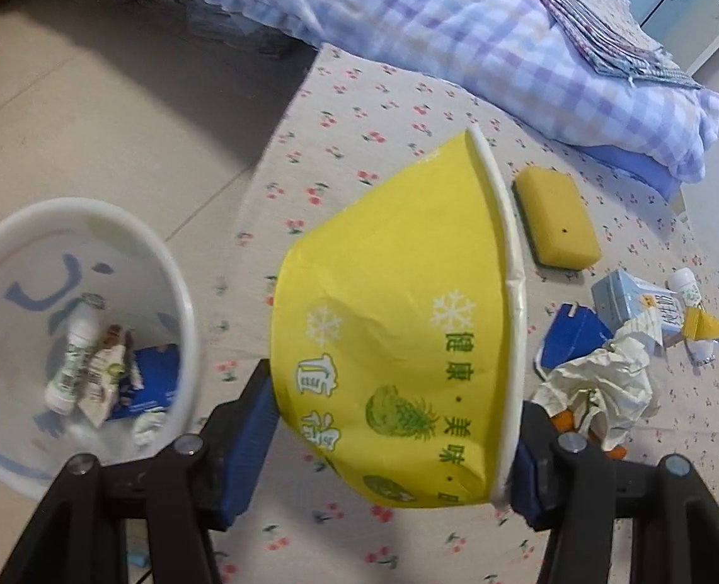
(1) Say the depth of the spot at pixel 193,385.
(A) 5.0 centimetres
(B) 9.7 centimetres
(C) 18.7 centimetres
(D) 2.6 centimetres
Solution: C
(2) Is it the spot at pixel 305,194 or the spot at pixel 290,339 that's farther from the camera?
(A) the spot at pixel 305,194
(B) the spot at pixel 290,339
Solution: A
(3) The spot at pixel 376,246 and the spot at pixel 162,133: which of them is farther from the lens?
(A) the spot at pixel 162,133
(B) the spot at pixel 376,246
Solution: A
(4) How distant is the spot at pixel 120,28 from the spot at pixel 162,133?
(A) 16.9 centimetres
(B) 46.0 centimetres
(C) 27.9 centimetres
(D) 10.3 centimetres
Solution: B
